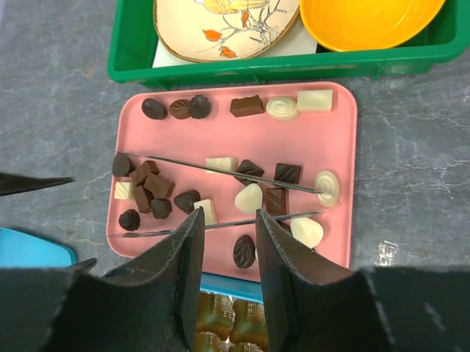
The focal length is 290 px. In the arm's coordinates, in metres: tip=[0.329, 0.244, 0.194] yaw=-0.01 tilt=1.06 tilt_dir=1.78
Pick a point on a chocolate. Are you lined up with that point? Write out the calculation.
Chocolate: at (247, 106)
Where the gripper would land, going straight down: (288, 218)
Gap right in the picture ≈ -0.040 m
Gap up in the picture ≈ 0.127 m
Picture right, in the arm's axes = (cos(yaw), sin(yaw)) = (cos(-0.01), sin(-0.01)) = (1.000, -0.010)
Picture up, in the arm's axes = (-sin(yaw), cos(yaw)) = (0.010, 1.000)
Move = gap right × picture right + gap up × picture up = -0.040 × (1.000, -0.010) + 0.127 × (0.010, 1.000) = (-0.039, 0.127) m
Target = tip + move = (0.329, 0.244) + (-0.039, 0.127) = (0.290, 0.371) m
Length of the move = √((-0.039)² + 0.127²) = 0.133 m
Lined up (within 0.02 m)? 0.133 ≥ 0.02, so no
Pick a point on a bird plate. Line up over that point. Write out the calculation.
Bird plate: at (201, 31)
Where the gripper would land, going straight down: (288, 218)
Gap right in the picture ≈ -0.095 m
Gap up in the picture ≈ 0.233 m
Picture right, in the arm's axes = (cos(yaw), sin(yaw)) = (cos(-0.01), sin(-0.01)) = (1.000, -0.010)
Picture up, in the arm's axes = (-sin(yaw), cos(yaw)) = (0.010, 1.000)
Move = gap right × picture right + gap up × picture up = -0.095 × (1.000, -0.010) + 0.233 × (0.010, 1.000) = (-0.093, 0.234) m
Target = tip + move = (0.329, 0.244) + (-0.093, 0.234) = (0.236, 0.478) m
Length of the move = √((-0.093)² + 0.234²) = 0.252 m
Already lined up (within 0.02 m)? 0.252 ≥ 0.02, so no
